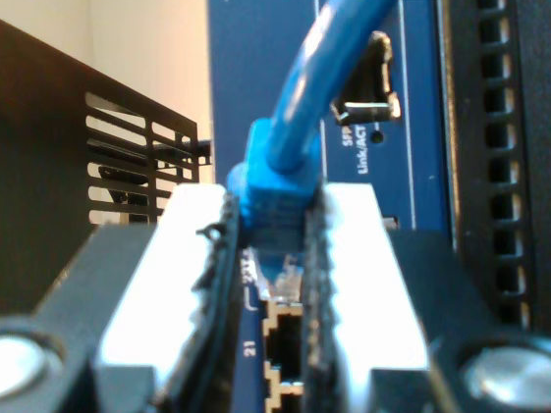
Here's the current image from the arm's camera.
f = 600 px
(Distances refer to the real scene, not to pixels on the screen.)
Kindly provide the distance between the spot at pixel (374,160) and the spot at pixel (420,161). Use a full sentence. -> As the crow flies, the spot at pixel (374,160) to the spot at pixel (420,161) is 8mm.
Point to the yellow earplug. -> I can't spot any yellow earplug.
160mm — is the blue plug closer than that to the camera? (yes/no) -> yes
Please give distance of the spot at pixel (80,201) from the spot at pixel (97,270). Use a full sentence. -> Going straight from the spot at pixel (80,201) to the spot at pixel (97,270) covers 292mm.
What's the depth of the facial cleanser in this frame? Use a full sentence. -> This photo doesn't show any facial cleanser.
